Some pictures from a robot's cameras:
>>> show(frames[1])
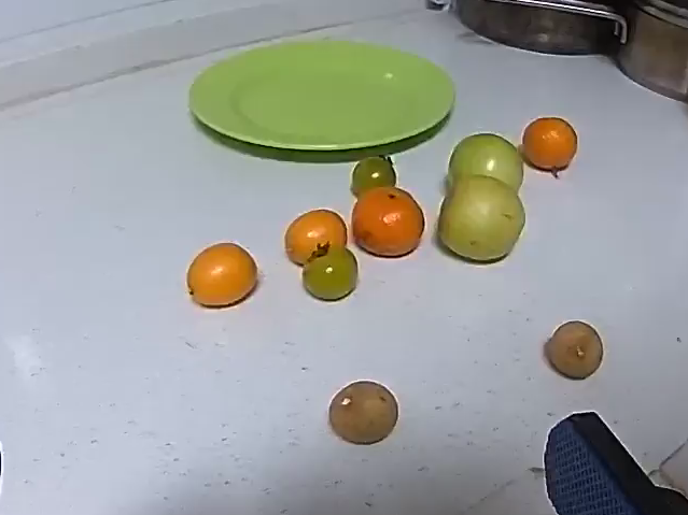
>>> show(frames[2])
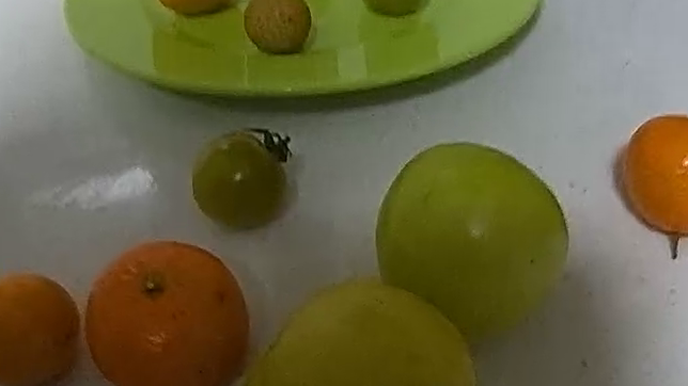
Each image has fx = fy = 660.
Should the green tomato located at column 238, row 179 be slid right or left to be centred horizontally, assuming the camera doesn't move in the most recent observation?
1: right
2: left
1
